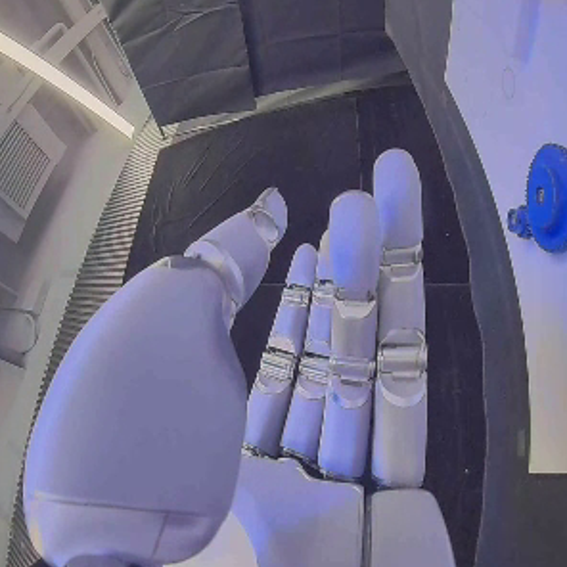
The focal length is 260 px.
**Question:** How far is the spot at pixel (83, 98) from me, looking through this camera? Report lengths in centimetres.
**Answer:** 107.9

**Question:** Find the distance between the spot at pixel (22, 410) and the camera. Report lengths in centimetres.
**Answer:** 85.2

**Question:** Please compute the straight-line distance between the spot at pixel (106, 190) and the spot at pixel (12, 226). Report lengths in centimetres.
**Answer:** 71.0

**Question:** Which is farther away in this picture, the spot at pixel (12, 226) or the spot at pixel (79, 69)?
**Answer:** spot at pixel (79, 69)

